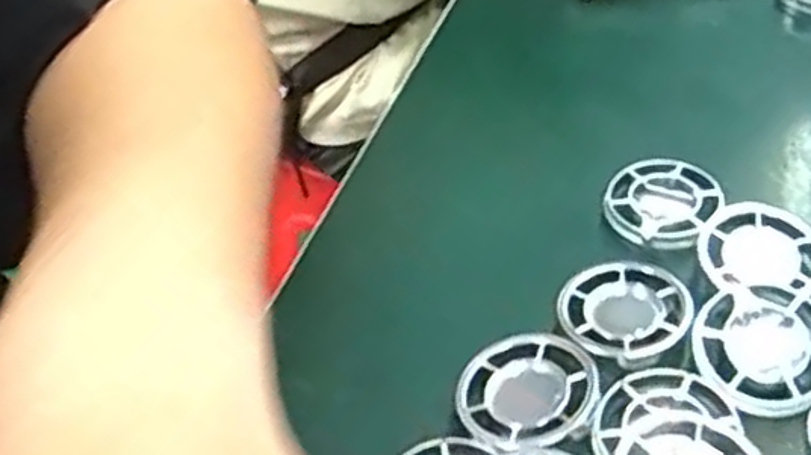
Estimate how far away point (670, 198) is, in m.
0.33
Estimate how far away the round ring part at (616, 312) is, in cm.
29.6
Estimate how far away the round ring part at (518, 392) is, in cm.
27.4
